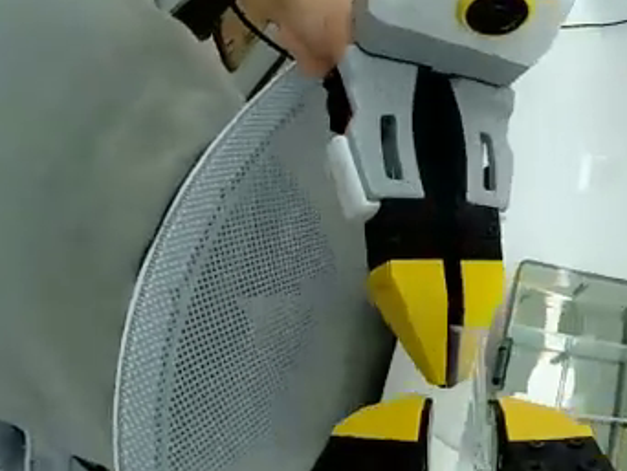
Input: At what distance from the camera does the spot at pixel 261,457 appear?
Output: Somewhere near 10.0 inches.
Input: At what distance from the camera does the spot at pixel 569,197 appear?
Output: Somewhere near 12.1 inches.
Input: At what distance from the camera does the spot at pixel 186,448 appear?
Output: Somewhere near 8.3 inches.
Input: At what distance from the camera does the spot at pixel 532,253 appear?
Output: Somewhere near 11.7 inches.
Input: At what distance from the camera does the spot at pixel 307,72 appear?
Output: Somewhere near 8.2 inches.
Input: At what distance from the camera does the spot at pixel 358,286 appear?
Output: Somewhere near 12.9 inches.
